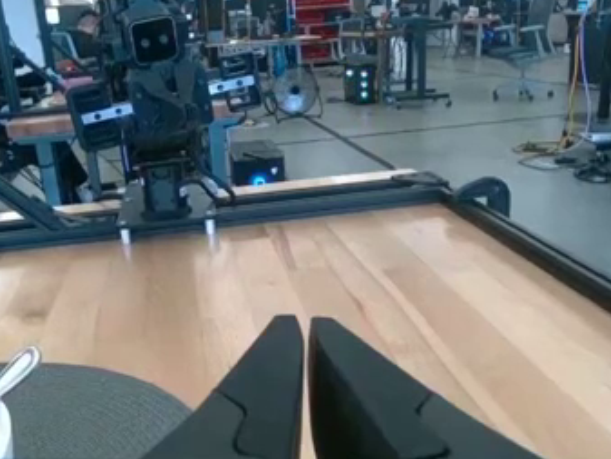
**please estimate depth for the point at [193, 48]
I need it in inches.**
22.6

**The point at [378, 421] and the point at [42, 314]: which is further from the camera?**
point at [42, 314]

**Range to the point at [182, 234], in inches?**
28.9

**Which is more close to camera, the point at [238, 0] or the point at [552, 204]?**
point at [552, 204]

